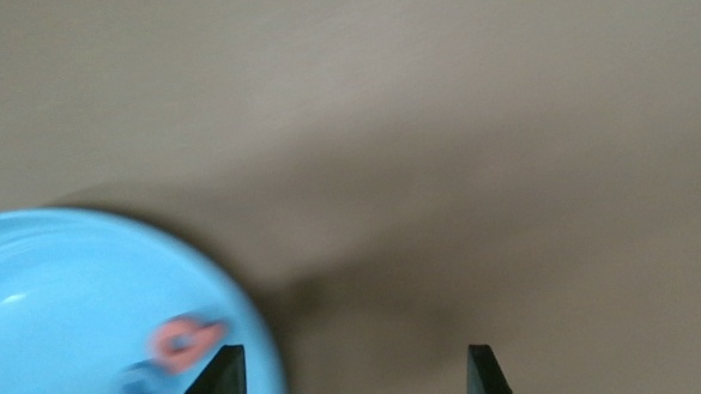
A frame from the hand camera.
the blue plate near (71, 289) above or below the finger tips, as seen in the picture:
Above.
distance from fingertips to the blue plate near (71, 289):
15.6 cm.
